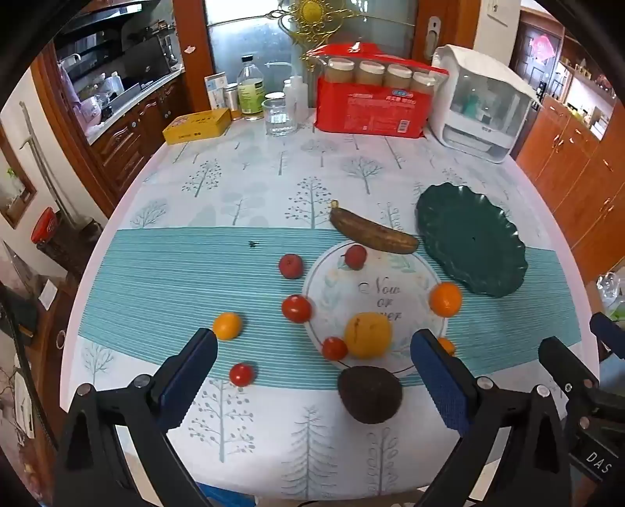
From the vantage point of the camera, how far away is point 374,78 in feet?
1.28

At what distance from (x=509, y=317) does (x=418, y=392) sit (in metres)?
0.21

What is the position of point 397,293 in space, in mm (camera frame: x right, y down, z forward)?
(117, 39, 309)

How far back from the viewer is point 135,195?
42.6cm

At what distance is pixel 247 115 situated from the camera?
22.38 inches

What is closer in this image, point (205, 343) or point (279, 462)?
point (205, 343)

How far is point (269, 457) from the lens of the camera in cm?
20.2

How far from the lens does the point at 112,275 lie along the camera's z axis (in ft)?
1.05

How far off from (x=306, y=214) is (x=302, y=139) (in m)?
0.25

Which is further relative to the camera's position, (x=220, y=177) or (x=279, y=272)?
(x=220, y=177)

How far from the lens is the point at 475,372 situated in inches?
9.62

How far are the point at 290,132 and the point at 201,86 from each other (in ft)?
1.19

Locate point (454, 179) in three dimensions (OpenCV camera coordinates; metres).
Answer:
(0.323, -0.190, 0.448)

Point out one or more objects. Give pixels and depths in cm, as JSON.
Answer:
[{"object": "dark avocado", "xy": [368, 393], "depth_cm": 19.5}]

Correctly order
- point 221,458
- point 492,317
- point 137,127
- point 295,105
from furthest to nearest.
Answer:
point 137,127 > point 295,105 > point 492,317 > point 221,458

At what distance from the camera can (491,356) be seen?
0.830 feet

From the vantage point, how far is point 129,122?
99.0cm

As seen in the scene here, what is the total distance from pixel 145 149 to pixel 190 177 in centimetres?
131.3
